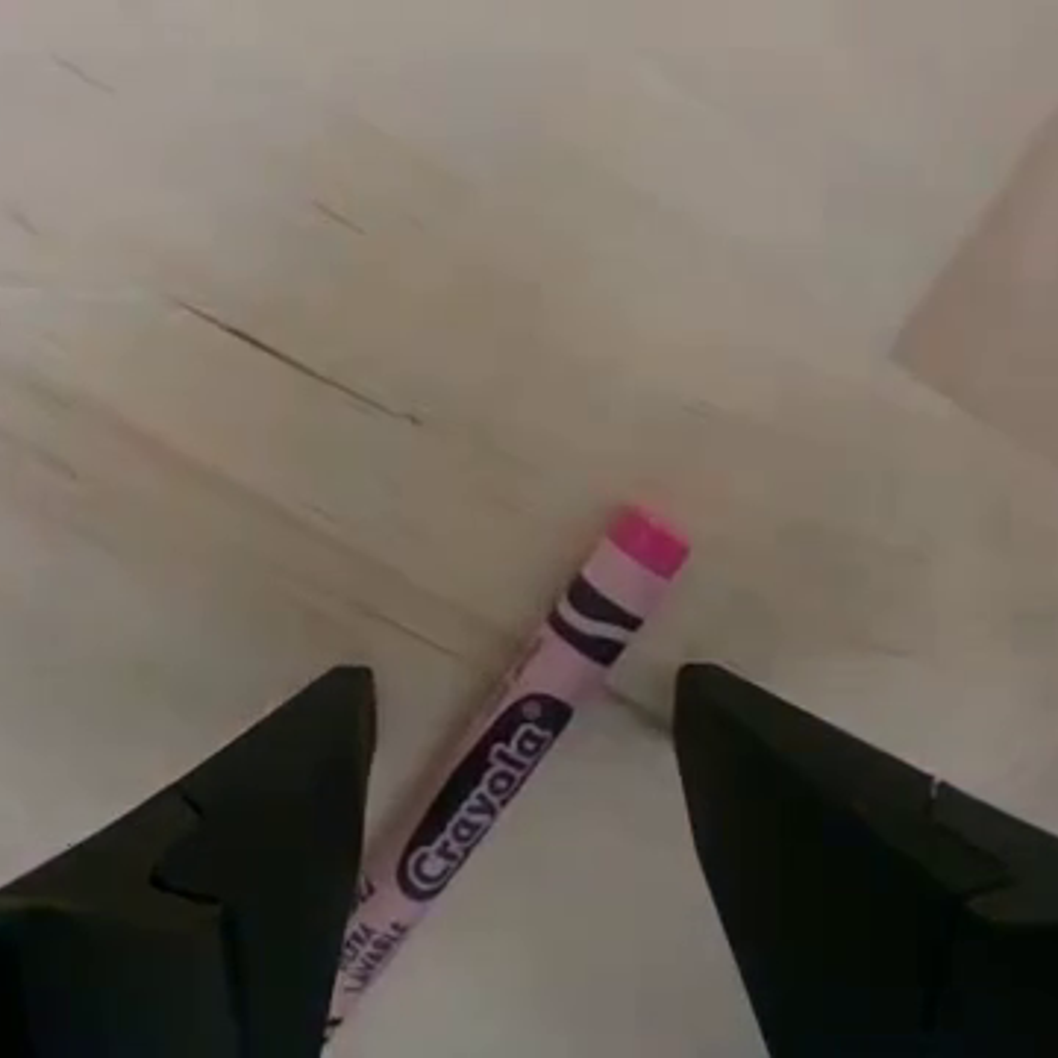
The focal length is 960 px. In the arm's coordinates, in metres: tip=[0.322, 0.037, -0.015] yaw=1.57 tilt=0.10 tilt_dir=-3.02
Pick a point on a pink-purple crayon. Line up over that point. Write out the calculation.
Pink-purple crayon: at (518, 771)
Spot straight below the gripper: (538, 696)
Error right in the picture ≈ -0.003 m
Error up in the picture ≈ -0.004 m
Picture right, in the arm's axes = (cos(yaw), sin(yaw)) = (cos(1.57), sin(1.57)) = (0.001, 1.000)
Picture up, in the arm's axes = (-sin(yaw), cos(yaw)) = (-1.000, 0.001)
Move = error right × picture right + error up × picture up = -0.003 × (0.001, 1.000) + (-0.004) × (-1.000, 0.001) = (0.004, -0.003) m
Goal = tip + move = (0.322, 0.037) + (0.004, -0.003) = (0.326, 0.034) m
Length of the move = √(0.004² + (-0.003)²) = 0.005 m
Already lined up (within 0.02 m)? 0.005 < 0.02, so yes
